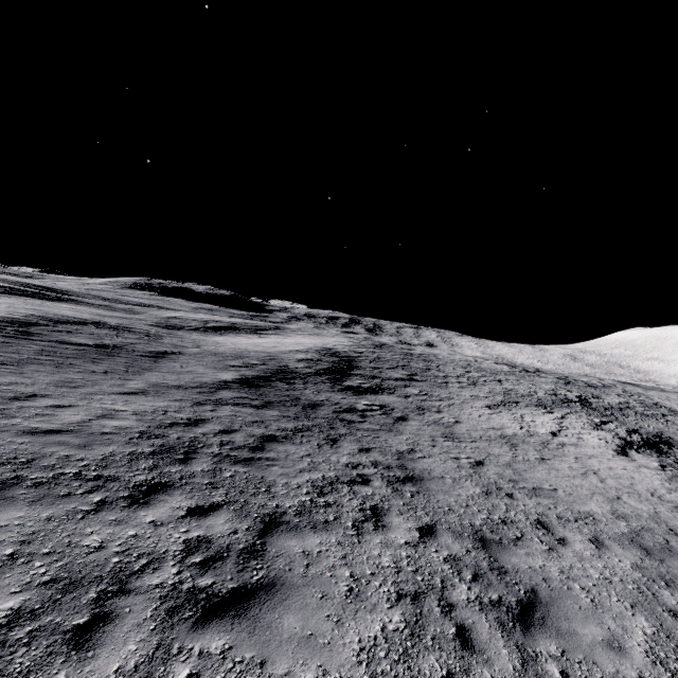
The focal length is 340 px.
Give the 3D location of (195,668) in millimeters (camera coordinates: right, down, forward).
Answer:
(-1312, 3015, 3098)

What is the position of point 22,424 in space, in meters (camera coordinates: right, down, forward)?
(-6.66, 1.80, 7.14)

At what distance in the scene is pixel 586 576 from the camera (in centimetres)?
607

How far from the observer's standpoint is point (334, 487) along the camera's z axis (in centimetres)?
752

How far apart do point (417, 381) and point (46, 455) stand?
21504 millimetres

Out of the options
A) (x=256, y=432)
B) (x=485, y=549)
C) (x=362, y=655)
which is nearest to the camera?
(x=362, y=655)

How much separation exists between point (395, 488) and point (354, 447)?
8.46 ft

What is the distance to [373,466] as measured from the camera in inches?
368

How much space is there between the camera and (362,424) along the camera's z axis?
13562 mm

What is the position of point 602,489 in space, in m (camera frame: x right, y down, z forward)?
(8.45, 4.84, 10.88)

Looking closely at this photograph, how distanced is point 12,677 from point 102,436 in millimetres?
5370

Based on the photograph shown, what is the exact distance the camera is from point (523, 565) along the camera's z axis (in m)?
6.07

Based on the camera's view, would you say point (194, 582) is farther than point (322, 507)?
No

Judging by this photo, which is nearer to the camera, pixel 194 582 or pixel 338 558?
pixel 194 582

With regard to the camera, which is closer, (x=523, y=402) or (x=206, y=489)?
(x=206, y=489)

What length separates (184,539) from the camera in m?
4.77

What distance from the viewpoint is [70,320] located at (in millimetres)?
22531

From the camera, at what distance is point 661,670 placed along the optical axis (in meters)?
4.35

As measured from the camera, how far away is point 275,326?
50031 millimetres

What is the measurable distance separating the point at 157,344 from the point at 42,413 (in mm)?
13329

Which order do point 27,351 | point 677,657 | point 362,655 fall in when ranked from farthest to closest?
point 27,351, point 677,657, point 362,655

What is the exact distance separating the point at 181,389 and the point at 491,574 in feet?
37.5

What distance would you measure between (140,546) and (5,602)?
132cm
